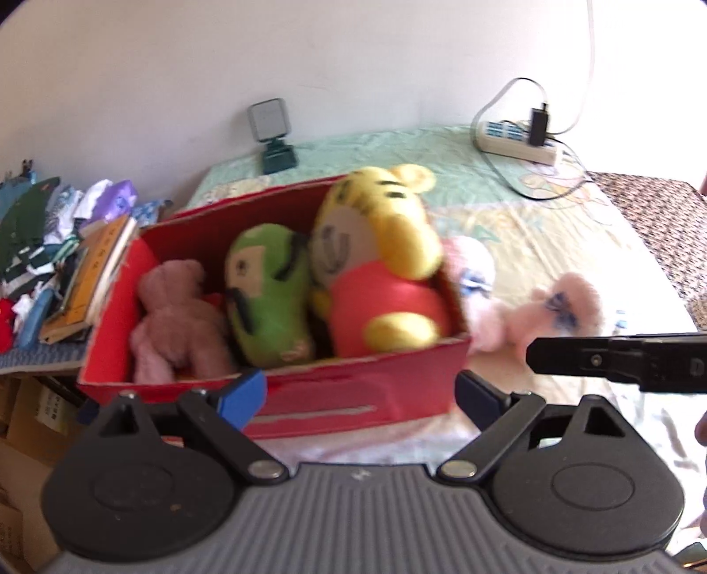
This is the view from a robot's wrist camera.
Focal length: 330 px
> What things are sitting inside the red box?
Pink bear, green plush, yellow striped plush
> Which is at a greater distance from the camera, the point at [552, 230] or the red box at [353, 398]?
The point at [552, 230]
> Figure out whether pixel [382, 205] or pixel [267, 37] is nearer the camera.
Pixel [382, 205]
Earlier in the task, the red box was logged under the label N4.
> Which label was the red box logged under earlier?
The red box was logged under the label N4.
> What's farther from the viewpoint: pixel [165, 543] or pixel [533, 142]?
Pixel [533, 142]
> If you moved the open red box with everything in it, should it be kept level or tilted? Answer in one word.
Level
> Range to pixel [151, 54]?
44.1 cm
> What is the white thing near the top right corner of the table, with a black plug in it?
It is a white power strip.
